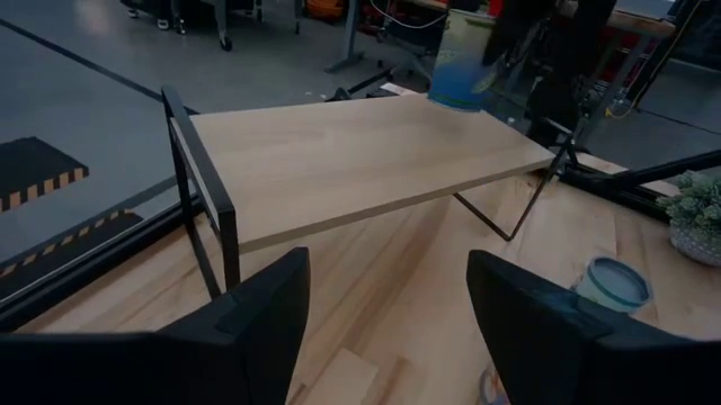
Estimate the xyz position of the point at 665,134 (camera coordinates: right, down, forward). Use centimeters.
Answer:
(265.9, -62.7, 316.8)

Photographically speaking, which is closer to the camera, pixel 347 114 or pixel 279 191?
pixel 279 191

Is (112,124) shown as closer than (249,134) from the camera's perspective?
No

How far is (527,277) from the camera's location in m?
0.09

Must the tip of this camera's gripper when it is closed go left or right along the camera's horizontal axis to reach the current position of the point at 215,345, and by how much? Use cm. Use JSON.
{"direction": "left", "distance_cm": 3.2}

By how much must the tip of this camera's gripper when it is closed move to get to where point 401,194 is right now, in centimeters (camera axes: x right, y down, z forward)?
(2.5, -2.9, 21.9)

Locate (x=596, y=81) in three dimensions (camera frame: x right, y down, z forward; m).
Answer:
(1.922, -1.022, 2.968)

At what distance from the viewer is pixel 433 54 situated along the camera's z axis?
3.49 meters

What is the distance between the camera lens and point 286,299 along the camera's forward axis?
8.0 centimetres

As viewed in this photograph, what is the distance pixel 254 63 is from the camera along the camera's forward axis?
317.5 centimetres

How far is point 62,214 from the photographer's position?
1.62 metres

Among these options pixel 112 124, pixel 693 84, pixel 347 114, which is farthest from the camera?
pixel 693 84

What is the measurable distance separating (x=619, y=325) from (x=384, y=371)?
0.32 m

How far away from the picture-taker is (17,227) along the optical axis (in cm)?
153.0

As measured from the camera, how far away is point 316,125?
0.40 meters

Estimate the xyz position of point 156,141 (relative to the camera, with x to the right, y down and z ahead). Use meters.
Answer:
(-1.224, -0.382, 2.142)

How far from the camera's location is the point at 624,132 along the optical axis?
3053 millimetres

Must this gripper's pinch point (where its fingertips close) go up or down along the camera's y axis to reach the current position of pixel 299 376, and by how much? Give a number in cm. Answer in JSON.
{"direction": "down", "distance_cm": 13.8}

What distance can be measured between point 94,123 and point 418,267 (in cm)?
247.1

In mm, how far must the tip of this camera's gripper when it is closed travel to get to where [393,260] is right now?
365

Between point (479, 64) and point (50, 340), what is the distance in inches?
16.38

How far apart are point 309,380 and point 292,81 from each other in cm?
297.2

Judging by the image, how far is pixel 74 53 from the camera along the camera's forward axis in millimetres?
2796

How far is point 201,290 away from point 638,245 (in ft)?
2.11

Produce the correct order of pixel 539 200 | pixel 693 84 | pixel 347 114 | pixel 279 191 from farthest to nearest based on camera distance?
pixel 693 84, pixel 539 200, pixel 347 114, pixel 279 191

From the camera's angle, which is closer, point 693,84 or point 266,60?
point 266,60

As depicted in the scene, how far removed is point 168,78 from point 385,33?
6.325 feet
